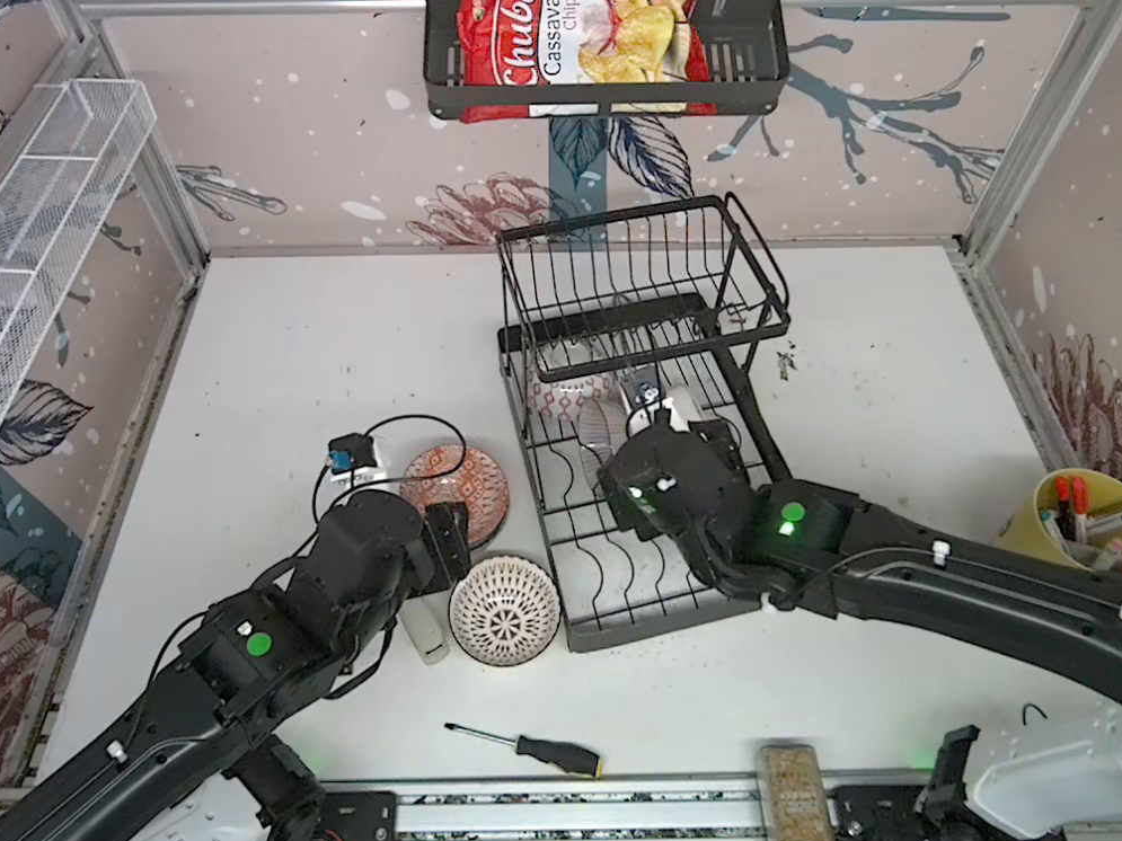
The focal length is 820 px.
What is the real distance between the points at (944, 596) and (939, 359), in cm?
69.0
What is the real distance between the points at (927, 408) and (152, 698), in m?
0.92
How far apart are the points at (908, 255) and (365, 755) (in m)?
0.99
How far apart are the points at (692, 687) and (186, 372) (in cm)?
75.5
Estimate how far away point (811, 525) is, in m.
0.55
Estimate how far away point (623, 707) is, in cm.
83.4
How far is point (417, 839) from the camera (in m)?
0.76
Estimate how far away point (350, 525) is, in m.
0.56
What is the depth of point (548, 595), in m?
0.85
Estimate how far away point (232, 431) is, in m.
1.04
